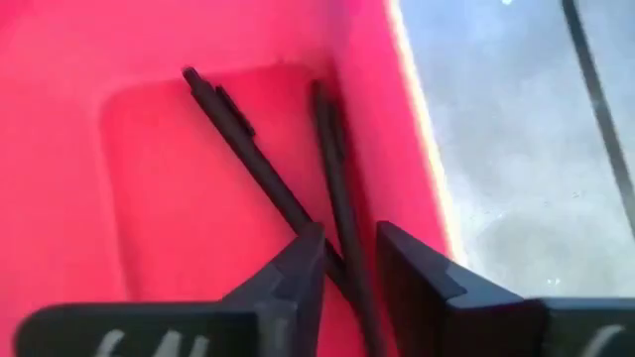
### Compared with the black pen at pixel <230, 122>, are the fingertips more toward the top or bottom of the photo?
bottom

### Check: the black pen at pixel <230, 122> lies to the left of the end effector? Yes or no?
yes

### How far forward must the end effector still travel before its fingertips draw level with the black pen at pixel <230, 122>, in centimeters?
5.5 cm

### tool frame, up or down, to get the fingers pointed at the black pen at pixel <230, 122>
up

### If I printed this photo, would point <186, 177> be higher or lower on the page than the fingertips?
higher

